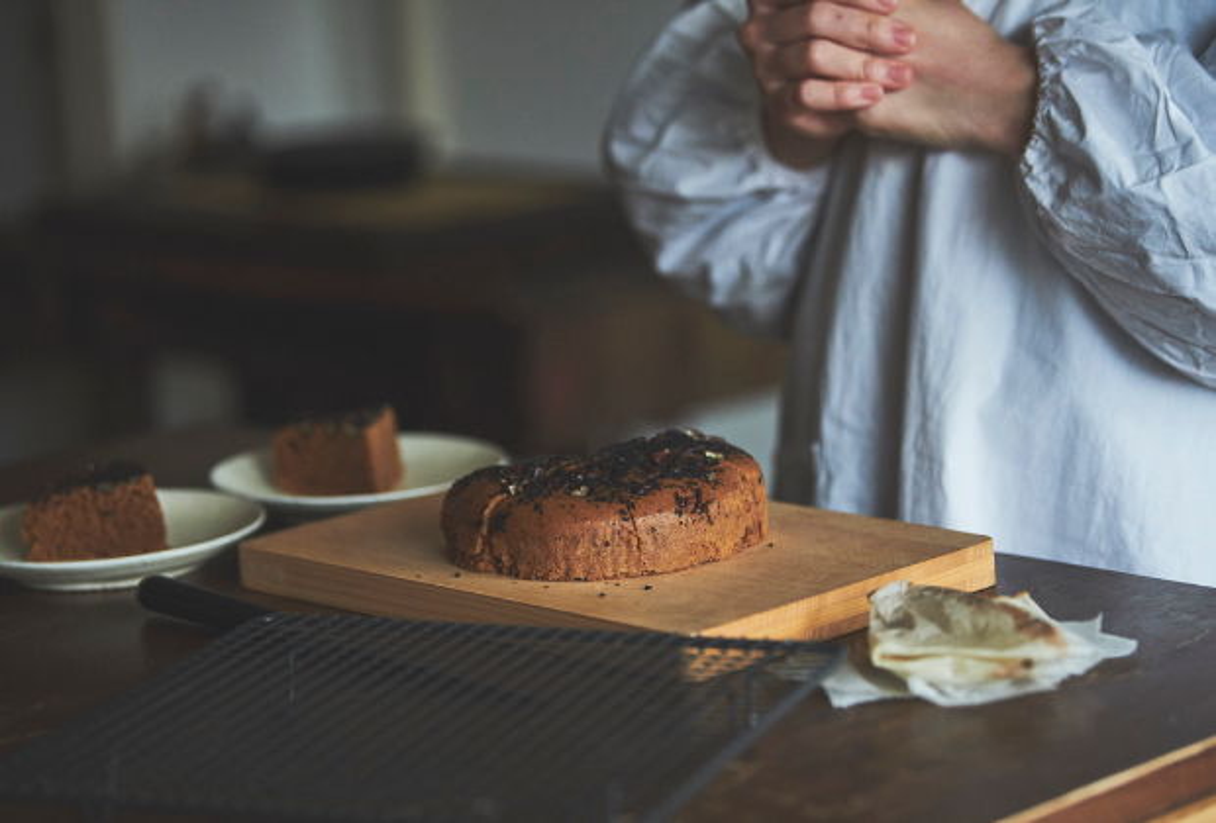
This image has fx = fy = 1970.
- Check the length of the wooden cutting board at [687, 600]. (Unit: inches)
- approximately 14.0in
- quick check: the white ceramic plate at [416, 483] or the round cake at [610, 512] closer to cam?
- the round cake
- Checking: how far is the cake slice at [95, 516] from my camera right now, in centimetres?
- approximately 104.4cm
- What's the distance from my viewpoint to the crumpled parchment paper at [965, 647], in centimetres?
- approximately 83.0cm
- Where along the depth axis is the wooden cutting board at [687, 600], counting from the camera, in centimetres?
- approximately 88.2cm
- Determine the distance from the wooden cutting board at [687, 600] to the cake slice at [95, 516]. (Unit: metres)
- approximately 0.348m
